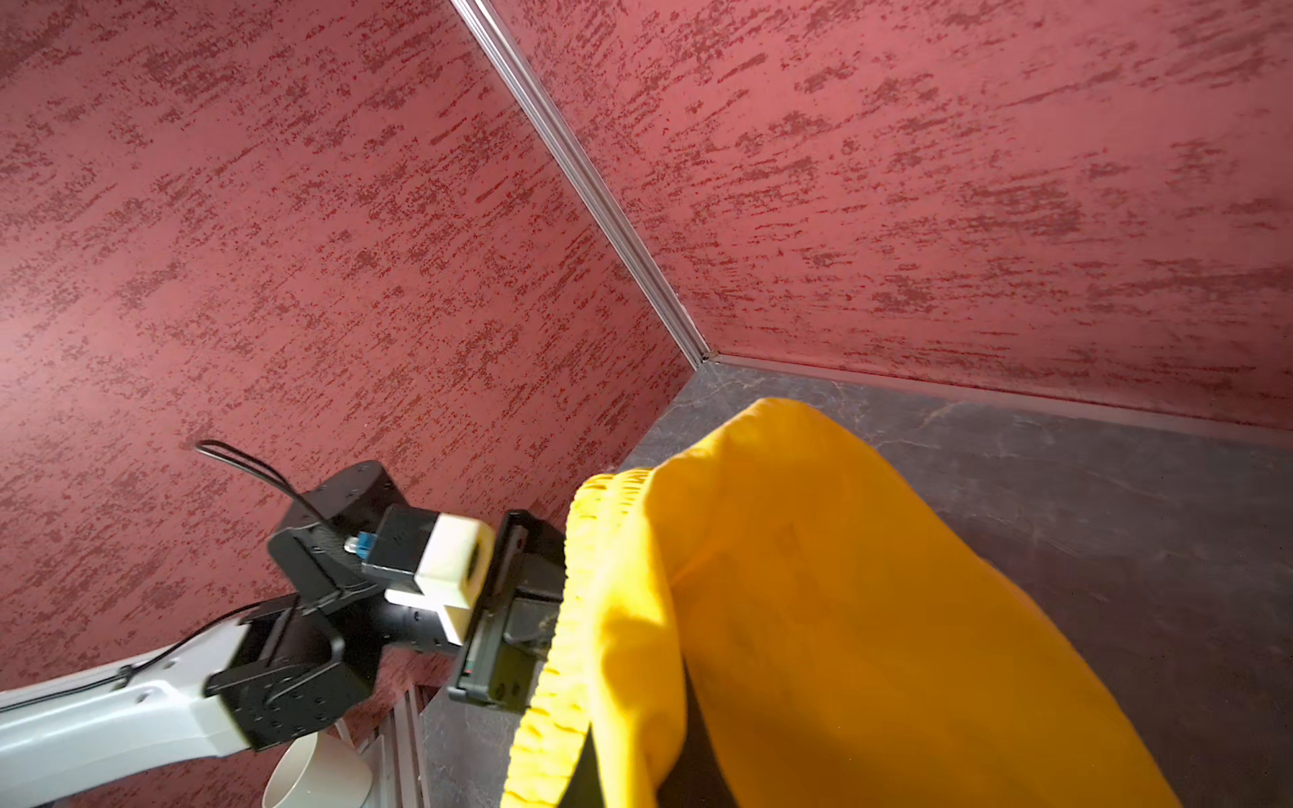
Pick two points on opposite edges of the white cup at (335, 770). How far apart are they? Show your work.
Real span ≈ 12.2 cm
Edges: (274, 770), (370, 770)
Span in the image = 370 - 274 = 96 px
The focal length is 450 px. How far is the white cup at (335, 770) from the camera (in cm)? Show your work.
Distance from the camera = focal length · real span / span in the image = 450 · 12.2 / 96 = 57.2 cm
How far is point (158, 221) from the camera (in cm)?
50.8
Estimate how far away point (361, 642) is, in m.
0.299
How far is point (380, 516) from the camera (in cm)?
27.8
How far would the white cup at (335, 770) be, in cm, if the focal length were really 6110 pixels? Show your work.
Distance from the camera = focal length · real span / span in the image = 6110 · 12.2 / 96 = 776.5 cm
